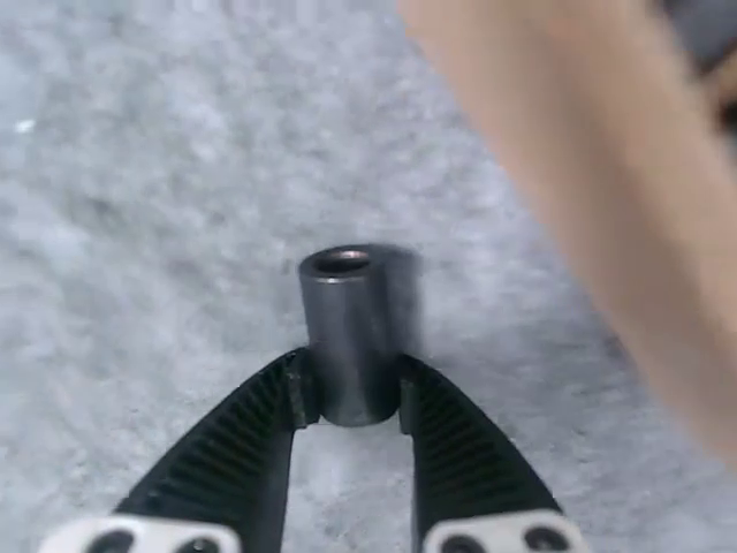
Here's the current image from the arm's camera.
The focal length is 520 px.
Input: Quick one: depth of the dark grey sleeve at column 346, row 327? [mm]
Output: 103
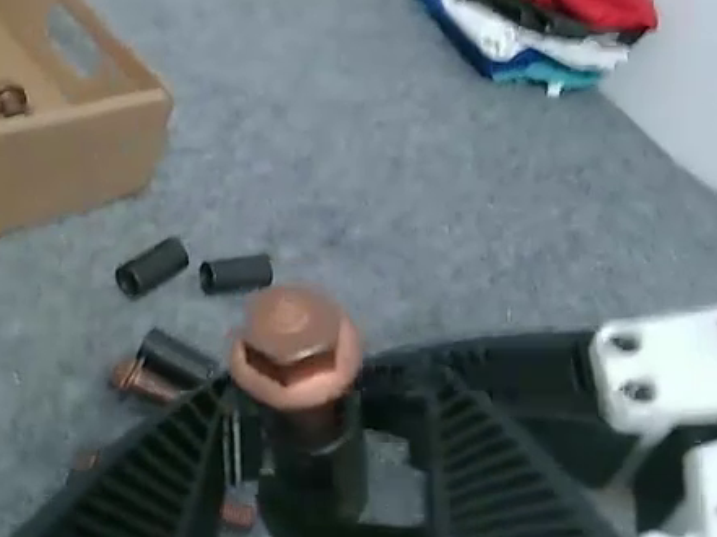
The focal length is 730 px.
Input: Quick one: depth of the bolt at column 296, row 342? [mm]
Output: 108
